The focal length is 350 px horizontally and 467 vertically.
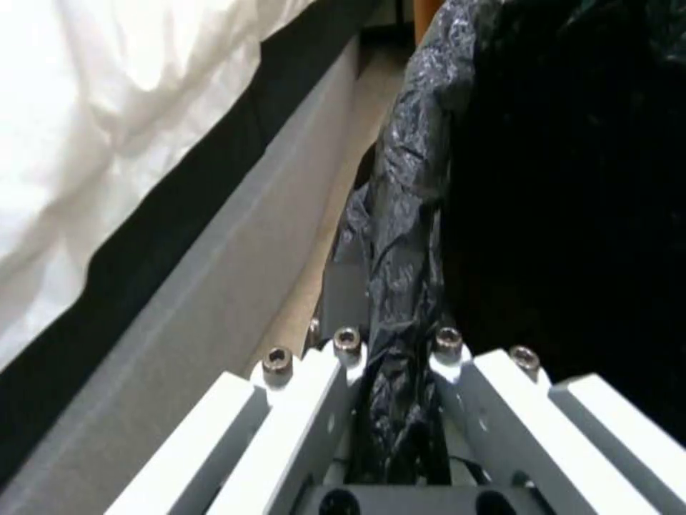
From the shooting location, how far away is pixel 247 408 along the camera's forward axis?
7.6 centimetres

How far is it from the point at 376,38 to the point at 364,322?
5.001 feet

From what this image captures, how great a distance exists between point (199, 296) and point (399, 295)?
1.292 feet

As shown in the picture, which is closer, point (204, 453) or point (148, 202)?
point (204, 453)

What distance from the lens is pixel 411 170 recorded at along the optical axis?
11.8 centimetres

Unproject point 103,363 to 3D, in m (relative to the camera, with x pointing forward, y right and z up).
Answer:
(0.359, -0.249, -0.084)

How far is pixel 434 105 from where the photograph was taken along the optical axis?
0.13 m

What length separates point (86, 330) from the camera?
0.34 meters

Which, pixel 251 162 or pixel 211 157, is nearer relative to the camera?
pixel 211 157

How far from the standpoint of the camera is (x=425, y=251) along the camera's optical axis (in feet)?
0.36

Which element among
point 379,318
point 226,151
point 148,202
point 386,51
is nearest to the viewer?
point 379,318

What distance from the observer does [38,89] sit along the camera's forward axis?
0.759ft

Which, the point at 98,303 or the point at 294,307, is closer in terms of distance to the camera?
the point at 98,303

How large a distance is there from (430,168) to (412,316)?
0.04 m

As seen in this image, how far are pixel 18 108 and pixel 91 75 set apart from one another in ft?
0.18

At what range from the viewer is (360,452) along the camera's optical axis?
0.307ft

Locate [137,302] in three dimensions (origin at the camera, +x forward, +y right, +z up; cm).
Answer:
(39.0, -23.2, -4.0)

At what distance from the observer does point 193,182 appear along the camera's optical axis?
44.2 centimetres

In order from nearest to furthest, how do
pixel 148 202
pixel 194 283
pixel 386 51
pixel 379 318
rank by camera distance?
pixel 379 318 < pixel 148 202 < pixel 194 283 < pixel 386 51

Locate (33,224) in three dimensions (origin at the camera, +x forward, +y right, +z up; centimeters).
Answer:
(24.2, -21.8, 1.6)

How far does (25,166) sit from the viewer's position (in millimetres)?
229

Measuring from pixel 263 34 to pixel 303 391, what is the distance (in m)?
0.50

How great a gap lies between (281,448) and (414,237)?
0.209 feet
